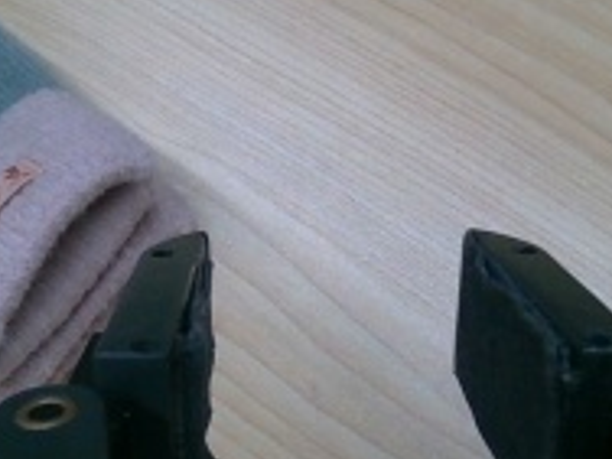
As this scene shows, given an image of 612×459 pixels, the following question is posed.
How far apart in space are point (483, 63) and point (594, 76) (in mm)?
36

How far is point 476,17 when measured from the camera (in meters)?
0.250

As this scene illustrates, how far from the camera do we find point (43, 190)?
0.565 feet

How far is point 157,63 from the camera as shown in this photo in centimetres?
24.3

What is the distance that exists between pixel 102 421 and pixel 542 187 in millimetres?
182

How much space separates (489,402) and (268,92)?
165 millimetres

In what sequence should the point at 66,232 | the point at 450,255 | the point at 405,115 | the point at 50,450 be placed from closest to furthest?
the point at 50,450 < the point at 66,232 < the point at 450,255 < the point at 405,115

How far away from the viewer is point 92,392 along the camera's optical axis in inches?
2.78

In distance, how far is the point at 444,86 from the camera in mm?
237

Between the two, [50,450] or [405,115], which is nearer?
[50,450]

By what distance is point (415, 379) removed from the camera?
0.193 metres

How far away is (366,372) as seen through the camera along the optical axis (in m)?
0.194

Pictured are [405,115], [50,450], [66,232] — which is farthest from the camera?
[405,115]

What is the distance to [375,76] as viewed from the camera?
0.239 metres

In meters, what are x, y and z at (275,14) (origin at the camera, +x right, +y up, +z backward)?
(-0.011, 0.076, -0.252)

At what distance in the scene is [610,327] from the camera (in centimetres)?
7.5

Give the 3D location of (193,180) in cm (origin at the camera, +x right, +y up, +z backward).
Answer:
(-3.5, 1.5, -22.2)

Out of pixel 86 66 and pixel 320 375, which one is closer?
pixel 320 375

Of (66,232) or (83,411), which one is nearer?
(83,411)

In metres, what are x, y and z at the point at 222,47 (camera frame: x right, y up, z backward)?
(-0.029, 0.063, -0.246)

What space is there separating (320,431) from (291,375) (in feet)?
0.055

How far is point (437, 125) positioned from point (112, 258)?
11.1 centimetres

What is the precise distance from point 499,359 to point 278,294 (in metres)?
0.121
